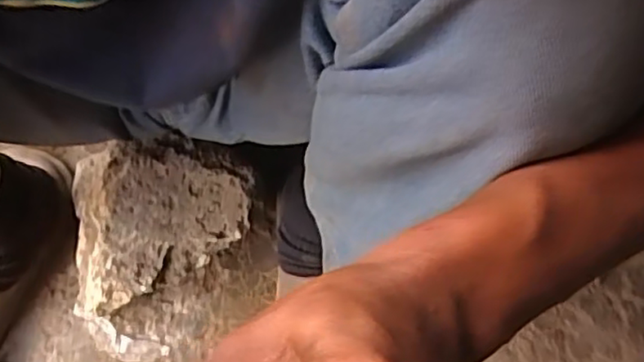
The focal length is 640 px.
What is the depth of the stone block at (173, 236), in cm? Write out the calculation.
Edge pixels: (161, 139), (161, 357)
Real size ≈ 20.5 cm
Size in the image = 357 - 139 = 218 px
Depth = focal length × real size / size in the image = 640 × 20.5 / 218 = 60.2 cm
